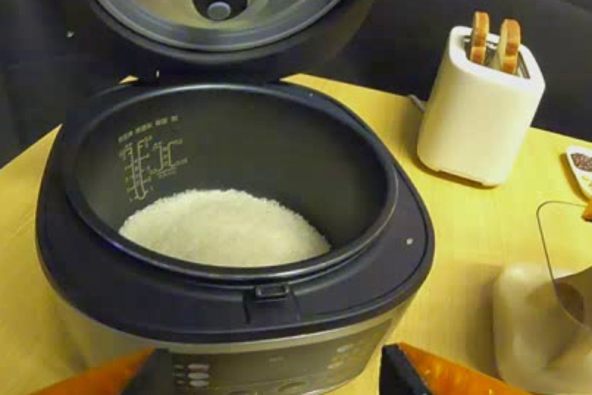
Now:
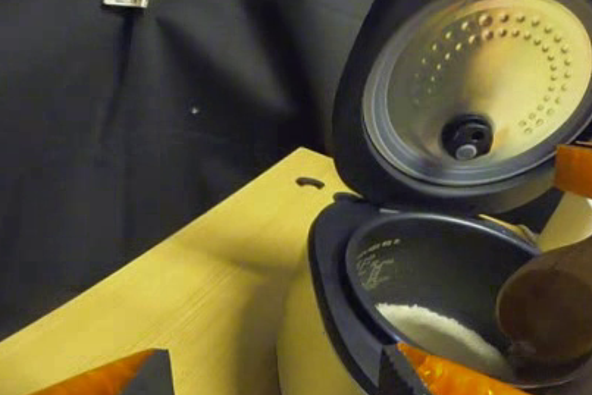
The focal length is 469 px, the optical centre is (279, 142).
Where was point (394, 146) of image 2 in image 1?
[140, 17]
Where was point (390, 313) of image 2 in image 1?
[199, 197]
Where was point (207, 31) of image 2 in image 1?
out of view
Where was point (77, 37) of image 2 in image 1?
out of view
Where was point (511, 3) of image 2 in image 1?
out of view
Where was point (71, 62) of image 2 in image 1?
out of view
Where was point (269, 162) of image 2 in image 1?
hidden
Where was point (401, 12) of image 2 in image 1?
out of view
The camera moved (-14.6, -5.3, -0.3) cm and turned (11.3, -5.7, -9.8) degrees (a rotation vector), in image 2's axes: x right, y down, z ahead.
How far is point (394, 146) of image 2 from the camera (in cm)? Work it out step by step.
Same point in image 1: (140, 17)
Lens distortion: too large to triangulate
Estimated depth ≈ 36.5 cm
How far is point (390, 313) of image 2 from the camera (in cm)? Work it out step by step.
Same point in image 1: (199, 197)
Lens distortion: too large to triangulate
Estimated depth ≈ 39.5 cm
